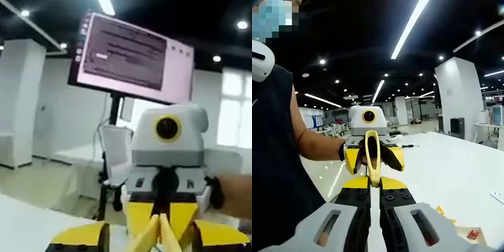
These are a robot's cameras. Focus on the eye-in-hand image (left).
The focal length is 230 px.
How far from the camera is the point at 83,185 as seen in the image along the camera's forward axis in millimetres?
2651

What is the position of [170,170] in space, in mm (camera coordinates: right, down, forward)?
(47, 47, 232)

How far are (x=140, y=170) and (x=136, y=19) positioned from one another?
12.035ft

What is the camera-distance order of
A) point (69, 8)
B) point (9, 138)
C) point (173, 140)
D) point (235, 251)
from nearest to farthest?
point (235, 251), point (173, 140), point (69, 8), point (9, 138)

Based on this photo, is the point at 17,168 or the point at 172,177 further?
the point at 17,168

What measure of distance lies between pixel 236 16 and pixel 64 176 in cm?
406.5

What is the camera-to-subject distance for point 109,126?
1020 millimetres

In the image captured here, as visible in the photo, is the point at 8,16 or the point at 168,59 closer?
the point at 168,59

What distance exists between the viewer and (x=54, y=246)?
8.0 cm

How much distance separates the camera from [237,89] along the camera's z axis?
14.422ft

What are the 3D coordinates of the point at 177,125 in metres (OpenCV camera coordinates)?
(0.051, -0.001, 0.223)

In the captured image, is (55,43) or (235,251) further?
(55,43)

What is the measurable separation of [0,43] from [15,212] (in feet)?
16.429

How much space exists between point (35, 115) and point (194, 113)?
15.984ft

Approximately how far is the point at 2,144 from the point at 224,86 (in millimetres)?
4770

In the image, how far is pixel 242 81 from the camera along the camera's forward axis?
14.390ft

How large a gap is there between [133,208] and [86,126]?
4700 mm

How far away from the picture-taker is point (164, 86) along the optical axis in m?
1.037

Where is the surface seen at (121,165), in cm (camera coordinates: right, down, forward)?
(-2.1, 18.6, 105.7)

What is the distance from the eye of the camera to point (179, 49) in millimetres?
1077

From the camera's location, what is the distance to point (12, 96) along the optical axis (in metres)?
4.075

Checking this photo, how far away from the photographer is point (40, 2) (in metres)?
3.080

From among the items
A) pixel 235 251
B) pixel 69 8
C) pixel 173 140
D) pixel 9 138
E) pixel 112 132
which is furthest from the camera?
pixel 9 138
